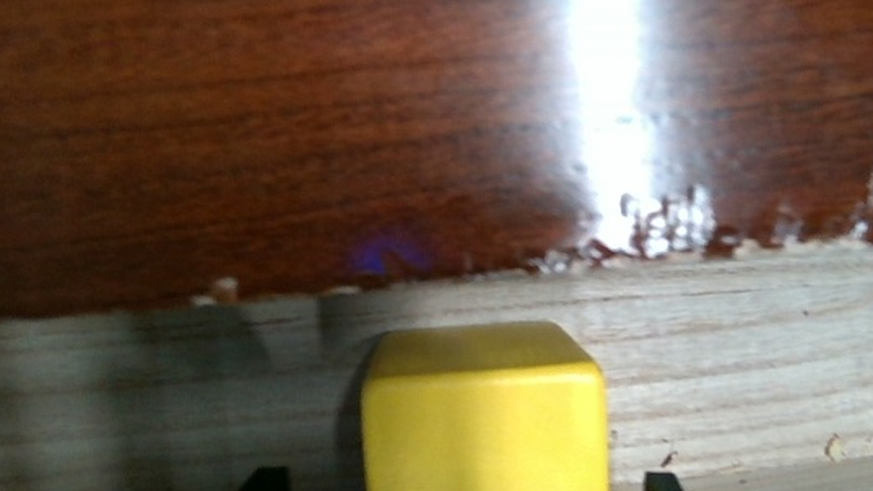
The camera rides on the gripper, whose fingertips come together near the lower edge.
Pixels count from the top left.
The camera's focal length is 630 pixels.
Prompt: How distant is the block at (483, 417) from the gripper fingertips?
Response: My estimate: 4.6 cm.

